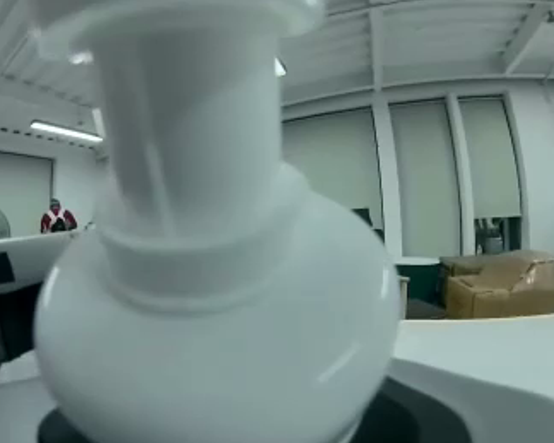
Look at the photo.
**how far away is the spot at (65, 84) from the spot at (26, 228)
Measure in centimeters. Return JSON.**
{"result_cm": 316.8}

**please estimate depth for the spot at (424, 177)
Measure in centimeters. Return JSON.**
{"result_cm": 311.0}

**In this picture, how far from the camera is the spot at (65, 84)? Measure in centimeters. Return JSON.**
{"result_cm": 245.9}

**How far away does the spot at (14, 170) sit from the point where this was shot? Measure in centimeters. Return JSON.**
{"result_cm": 350.4}

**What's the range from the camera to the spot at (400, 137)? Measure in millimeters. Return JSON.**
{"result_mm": 3226}

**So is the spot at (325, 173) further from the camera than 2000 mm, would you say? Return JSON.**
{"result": true}

